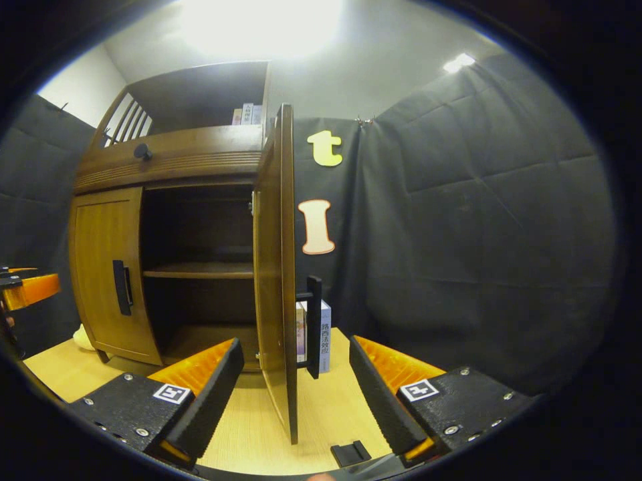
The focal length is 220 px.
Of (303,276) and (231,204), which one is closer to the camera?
(231,204)

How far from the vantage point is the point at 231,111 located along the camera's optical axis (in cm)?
71.3

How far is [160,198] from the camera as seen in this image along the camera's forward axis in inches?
18.41

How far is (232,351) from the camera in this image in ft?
0.377

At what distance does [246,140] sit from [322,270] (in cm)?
90.9

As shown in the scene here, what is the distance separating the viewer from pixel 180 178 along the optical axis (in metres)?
0.384

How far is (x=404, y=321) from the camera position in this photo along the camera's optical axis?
774mm

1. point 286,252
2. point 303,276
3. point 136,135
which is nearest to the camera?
point 286,252

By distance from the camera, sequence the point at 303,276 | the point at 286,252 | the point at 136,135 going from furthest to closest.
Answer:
the point at 303,276
the point at 136,135
the point at 286,252

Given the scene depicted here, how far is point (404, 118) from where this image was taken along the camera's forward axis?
85.9 centimetres

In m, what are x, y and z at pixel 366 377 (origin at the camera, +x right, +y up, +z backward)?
(0.029, -0.087, -0.097)

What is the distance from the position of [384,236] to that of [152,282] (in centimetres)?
92.2

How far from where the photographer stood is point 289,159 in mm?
172

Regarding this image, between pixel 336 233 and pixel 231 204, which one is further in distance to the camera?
pixel 336 233

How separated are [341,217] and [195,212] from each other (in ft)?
2.598

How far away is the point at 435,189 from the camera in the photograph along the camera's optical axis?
72.1 centimetres

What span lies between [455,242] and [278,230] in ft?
2.215

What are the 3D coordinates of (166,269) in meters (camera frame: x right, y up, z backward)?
(-0.354, -0.076, -0.399)

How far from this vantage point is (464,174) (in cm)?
59.7

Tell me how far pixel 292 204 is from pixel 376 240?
0.891 meters

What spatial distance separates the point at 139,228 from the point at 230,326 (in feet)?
1.795

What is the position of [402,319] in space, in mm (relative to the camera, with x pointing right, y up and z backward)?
(343, -362, -784)

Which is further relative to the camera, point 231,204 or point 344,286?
point 344,286
